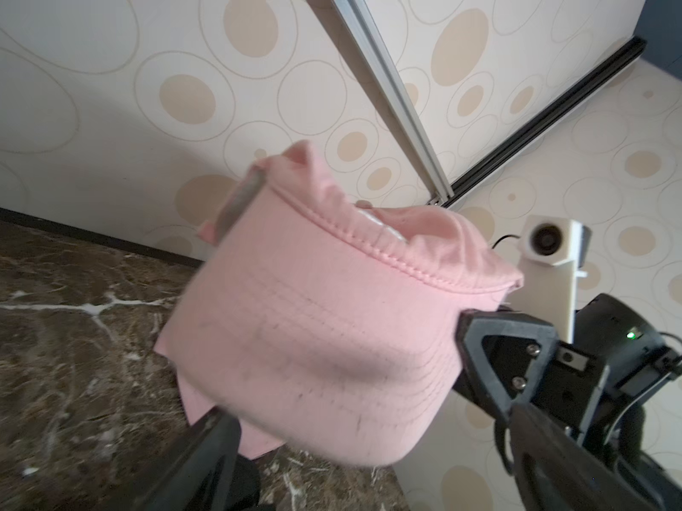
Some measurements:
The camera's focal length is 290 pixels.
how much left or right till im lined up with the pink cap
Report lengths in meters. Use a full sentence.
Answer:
The side offset from the fingertips to the pink cap works out to 0.018 meters left.
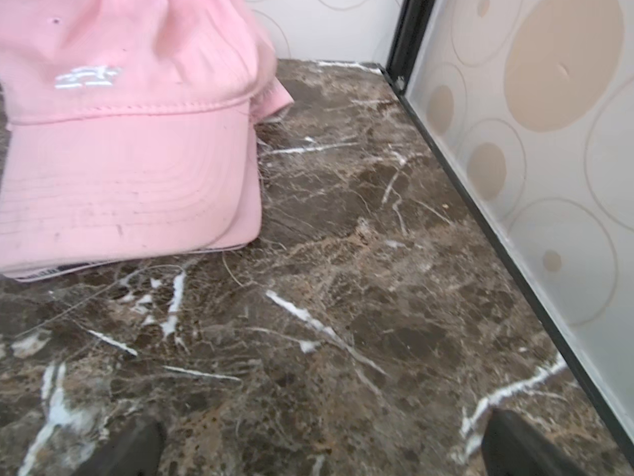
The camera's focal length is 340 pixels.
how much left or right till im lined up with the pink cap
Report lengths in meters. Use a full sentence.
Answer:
The side offset from the fingertips to the pink cap works out to 0.115 meters left.
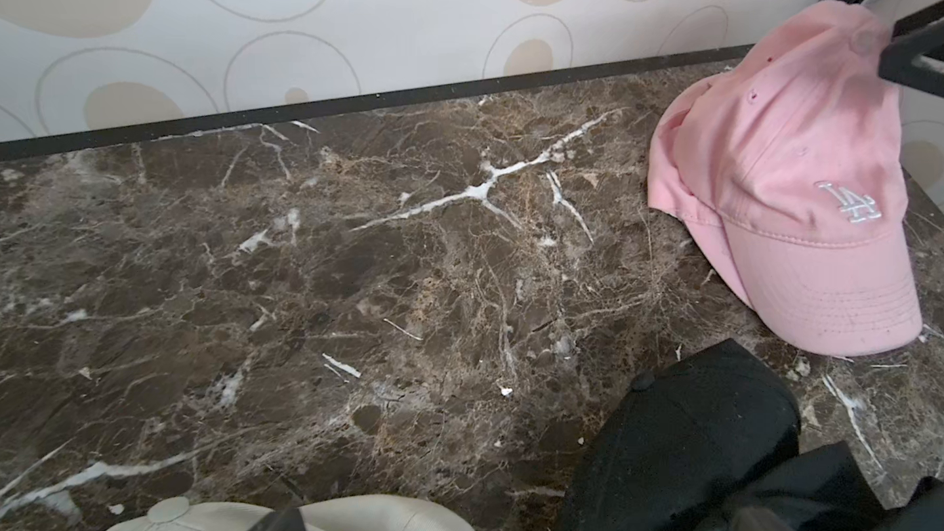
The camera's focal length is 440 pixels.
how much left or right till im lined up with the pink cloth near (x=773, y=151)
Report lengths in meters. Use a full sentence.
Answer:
The side offset from the fingertips to the pink cloth works out to 0.186 meters right.
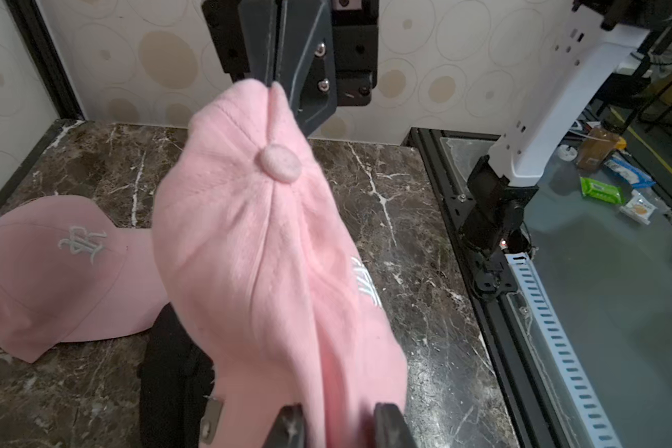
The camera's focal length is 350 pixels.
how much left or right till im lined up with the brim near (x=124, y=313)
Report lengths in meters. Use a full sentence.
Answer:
The side offset from the fingertips to the brim near (x=124, y=313) works out to 0.260 meters left.
